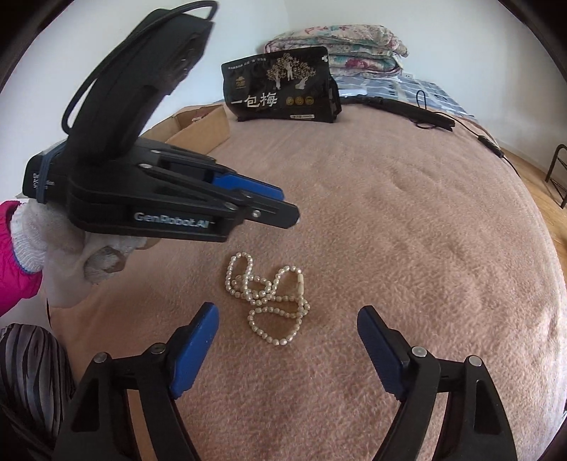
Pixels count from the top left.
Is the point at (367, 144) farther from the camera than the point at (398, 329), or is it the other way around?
The point at (367, 144).

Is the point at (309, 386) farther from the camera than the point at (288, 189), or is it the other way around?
The point at (288, 189).

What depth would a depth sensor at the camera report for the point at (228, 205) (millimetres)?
~106 millimetres.

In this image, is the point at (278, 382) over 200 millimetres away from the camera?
No.

